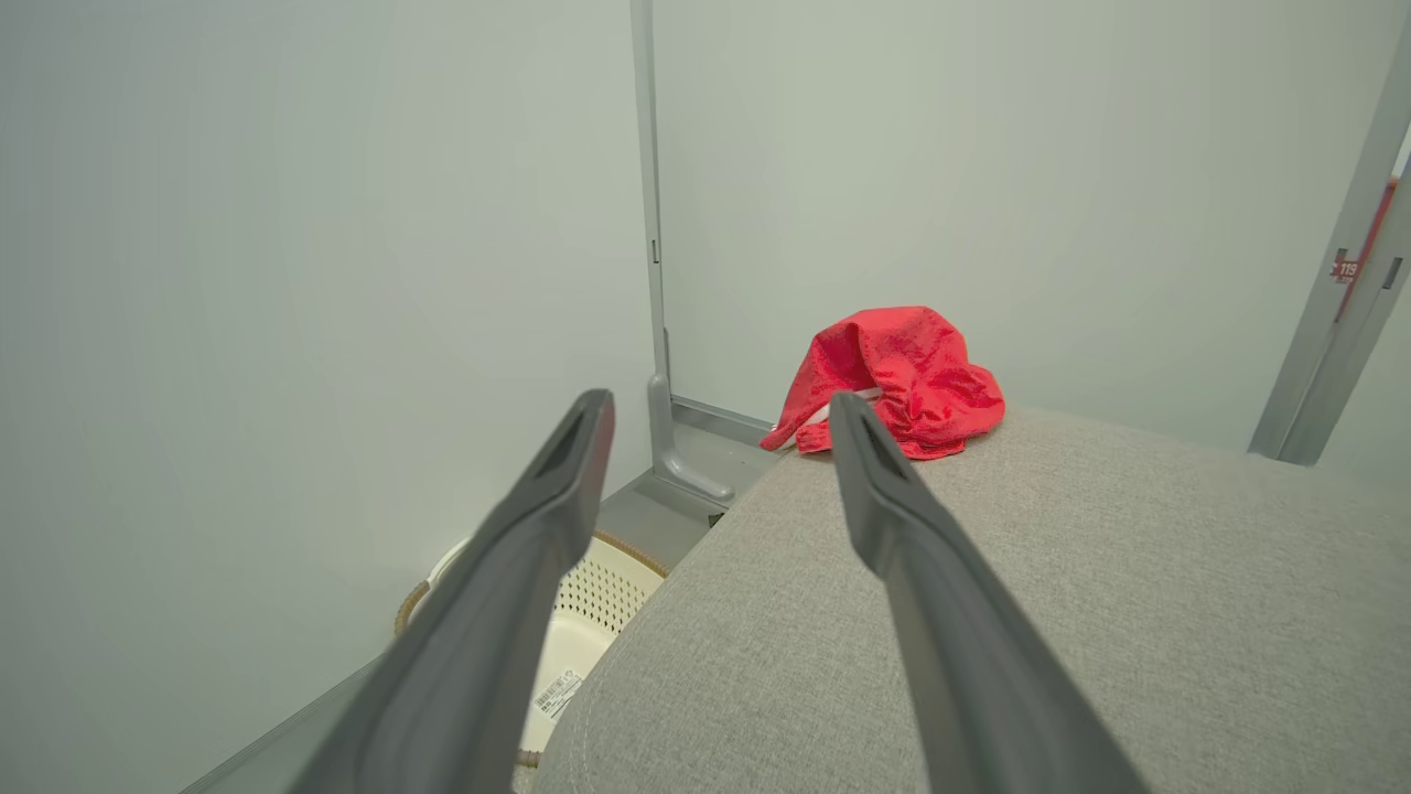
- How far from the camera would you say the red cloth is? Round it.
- 47 cm.
